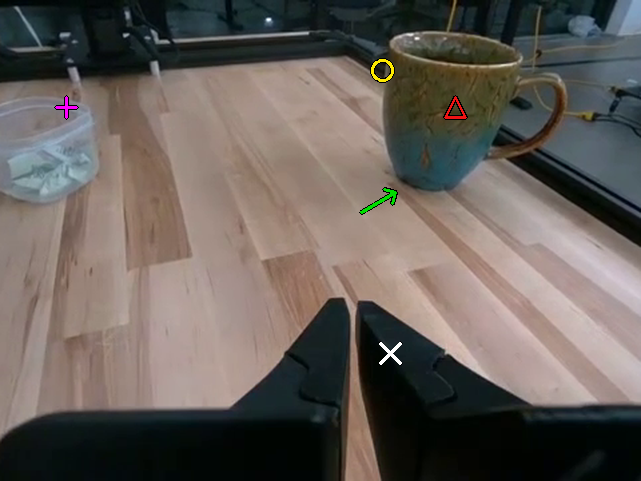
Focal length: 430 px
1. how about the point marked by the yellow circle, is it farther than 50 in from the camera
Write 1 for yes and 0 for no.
0
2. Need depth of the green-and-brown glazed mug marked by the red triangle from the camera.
approx. 12.6 in
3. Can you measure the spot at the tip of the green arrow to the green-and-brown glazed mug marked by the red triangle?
approx. 3.5 in
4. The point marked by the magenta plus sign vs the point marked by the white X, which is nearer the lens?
the point marked by the white X
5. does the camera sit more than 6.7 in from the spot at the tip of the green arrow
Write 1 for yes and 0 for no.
1
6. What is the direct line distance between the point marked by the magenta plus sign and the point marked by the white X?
approx. 15.7 in
